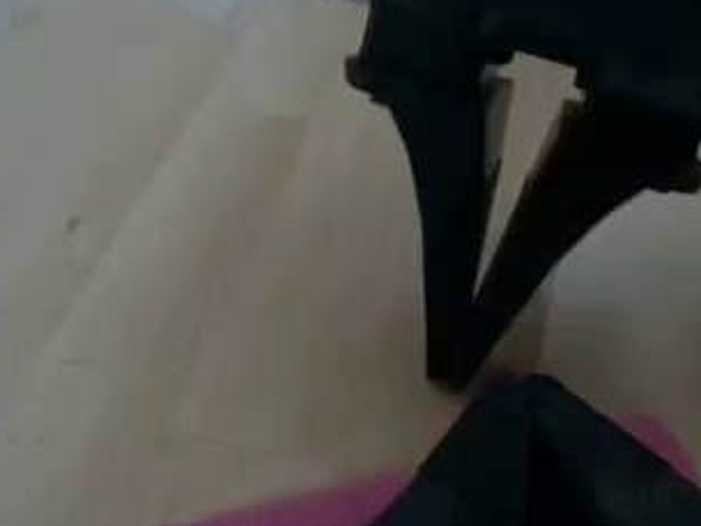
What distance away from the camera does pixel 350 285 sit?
0.208 m

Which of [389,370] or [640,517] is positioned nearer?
[640,517]

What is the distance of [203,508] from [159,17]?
0.211 meters

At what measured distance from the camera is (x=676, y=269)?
0.641 feet

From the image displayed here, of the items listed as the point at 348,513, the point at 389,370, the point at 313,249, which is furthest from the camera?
the point at 313,249

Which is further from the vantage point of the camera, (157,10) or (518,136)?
(157,10)

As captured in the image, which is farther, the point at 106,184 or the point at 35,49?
the point at 35,49

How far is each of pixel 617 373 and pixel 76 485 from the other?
0.132 meters

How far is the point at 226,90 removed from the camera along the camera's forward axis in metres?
0.273

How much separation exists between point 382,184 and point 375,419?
81 mm

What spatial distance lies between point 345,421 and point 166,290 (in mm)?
68

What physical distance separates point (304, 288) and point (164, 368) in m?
0.042

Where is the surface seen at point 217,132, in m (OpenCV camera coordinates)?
(-0.044, -0.044, 0.260)

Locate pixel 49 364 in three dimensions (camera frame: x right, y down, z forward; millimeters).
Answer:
(-78, 27, 206)

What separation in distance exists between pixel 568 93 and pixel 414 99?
11.9 cm

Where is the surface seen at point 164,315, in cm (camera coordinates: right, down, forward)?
(-5.0, 1.5, 21.1)

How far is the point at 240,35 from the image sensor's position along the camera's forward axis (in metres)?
0.296

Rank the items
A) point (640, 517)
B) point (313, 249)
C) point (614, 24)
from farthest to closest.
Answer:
point (313, 249)
point (614, 24)
point (640, 517)

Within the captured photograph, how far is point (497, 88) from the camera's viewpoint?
6.20 inches

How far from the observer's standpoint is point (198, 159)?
0.252 m

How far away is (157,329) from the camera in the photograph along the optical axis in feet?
0.684

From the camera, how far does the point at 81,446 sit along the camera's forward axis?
0.619 ft

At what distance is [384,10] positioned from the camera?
147 millimetres
